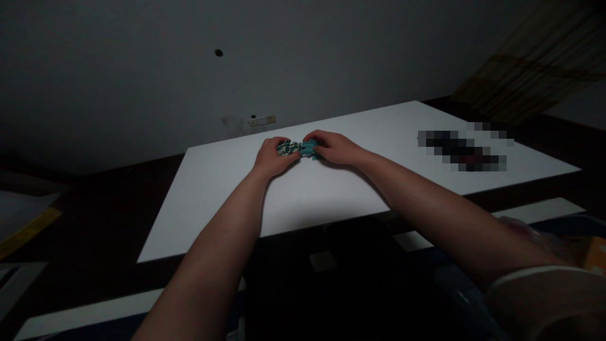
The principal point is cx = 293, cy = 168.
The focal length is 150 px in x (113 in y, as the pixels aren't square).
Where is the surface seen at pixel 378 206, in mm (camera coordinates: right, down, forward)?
(172, 102, 296)

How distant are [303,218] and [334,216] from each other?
0.065 m

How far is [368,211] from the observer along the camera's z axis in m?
0.294

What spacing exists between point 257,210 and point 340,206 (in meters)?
0.171

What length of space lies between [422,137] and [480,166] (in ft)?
0.461

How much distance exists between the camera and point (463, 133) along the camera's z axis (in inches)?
13.00

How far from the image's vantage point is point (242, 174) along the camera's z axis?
39.1 centimetres

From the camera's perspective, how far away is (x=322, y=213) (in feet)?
0.992

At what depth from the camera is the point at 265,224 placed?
30.5 centimetres

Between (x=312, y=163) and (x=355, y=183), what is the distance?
12.7 cm

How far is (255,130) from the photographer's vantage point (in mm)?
1297

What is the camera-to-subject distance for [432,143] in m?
0.377

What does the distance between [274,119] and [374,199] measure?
47.04 inches

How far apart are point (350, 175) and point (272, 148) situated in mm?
208

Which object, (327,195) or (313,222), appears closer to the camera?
(313,222)

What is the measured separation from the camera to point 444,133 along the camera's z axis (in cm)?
35.7

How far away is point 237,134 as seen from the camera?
1.321m

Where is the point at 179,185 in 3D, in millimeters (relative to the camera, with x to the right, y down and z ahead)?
(-322, 62, 414)

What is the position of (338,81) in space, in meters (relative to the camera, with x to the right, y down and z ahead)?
(0.367, -0.935, 1.189)
